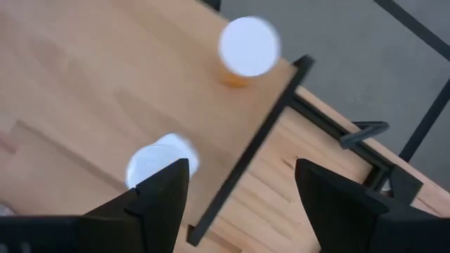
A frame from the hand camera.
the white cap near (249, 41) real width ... 1.8 inches
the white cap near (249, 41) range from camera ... 6.7 inches
